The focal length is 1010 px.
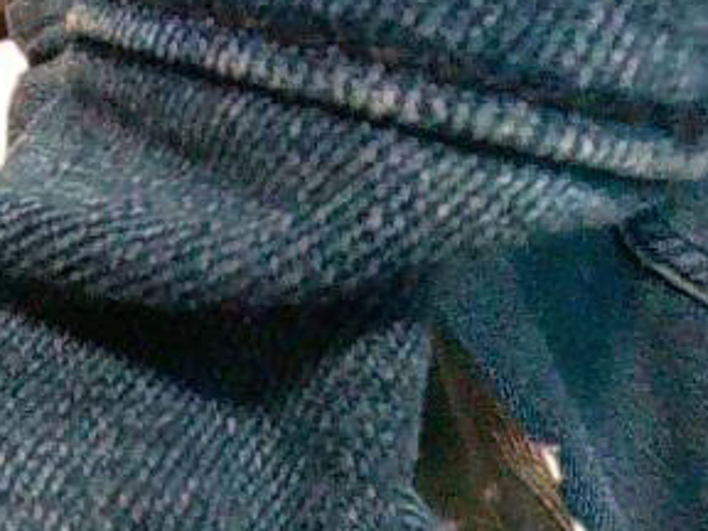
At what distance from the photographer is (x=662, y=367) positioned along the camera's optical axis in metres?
0.122

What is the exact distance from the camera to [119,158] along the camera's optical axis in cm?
6.1

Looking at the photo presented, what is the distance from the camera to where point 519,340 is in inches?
4.21

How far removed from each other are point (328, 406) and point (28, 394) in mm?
18

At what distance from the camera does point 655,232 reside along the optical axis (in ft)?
0.425

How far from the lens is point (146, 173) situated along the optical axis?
6.0cm

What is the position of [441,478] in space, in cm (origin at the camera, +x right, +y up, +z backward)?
(0.6, -1.4, -7.1)

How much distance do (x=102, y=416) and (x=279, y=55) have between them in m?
0.024

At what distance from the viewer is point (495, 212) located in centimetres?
6.0

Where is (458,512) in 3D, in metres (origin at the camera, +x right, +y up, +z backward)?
(0.007, -0.016, -0.069)

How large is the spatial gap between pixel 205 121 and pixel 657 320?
8.0cm

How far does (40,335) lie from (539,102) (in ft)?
0.108

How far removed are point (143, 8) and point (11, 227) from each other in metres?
0.016

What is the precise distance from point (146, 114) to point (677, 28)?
0.108 feet

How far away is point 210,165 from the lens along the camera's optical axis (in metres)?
0.060

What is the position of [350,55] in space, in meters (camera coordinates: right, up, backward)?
(0.000, 0.012, -0.058)

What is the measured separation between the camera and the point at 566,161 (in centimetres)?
6.1

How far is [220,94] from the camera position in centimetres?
5.9
